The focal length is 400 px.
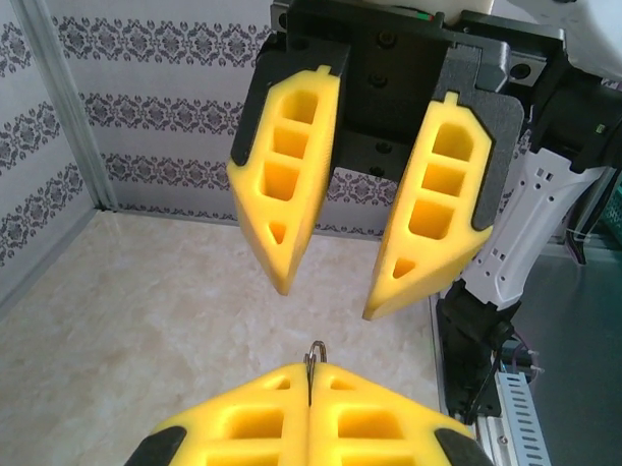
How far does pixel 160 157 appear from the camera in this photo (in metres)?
0.856

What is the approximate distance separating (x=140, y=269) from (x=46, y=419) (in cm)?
29.0

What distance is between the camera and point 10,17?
2.176 ft

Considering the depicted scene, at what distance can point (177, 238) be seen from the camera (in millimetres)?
814

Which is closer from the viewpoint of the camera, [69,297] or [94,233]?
[69,297]

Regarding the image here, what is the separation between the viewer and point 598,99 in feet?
1.168

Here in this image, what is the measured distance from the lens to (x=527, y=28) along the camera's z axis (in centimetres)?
13.0

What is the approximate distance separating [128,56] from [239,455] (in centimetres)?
82.0

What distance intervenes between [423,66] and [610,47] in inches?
9.96

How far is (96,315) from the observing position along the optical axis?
0.658m

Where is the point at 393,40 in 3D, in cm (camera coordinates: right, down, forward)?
(2.6, -6.1, 12.7)

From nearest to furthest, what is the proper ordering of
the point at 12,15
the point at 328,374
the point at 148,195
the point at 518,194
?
the point at 328,374 < the point at 518,194 < the point at 12,15 < the point at 148,195

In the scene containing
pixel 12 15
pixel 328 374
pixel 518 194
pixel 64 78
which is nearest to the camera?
pixel 328 374

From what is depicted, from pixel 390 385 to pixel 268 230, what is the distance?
20.79 inches

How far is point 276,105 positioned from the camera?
0.393 ft

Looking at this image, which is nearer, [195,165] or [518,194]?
[518,194]

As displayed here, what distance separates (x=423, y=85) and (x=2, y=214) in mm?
799

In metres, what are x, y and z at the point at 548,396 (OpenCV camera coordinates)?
(0.336, 0.231, 0.560)

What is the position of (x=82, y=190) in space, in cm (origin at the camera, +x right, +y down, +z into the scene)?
(-51.0, -9.5, 88.6)

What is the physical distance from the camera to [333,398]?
74mm

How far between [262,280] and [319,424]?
0.670 m

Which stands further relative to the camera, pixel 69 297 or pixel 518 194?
pixel 69 297

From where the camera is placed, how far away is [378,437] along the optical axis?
74 millimetres
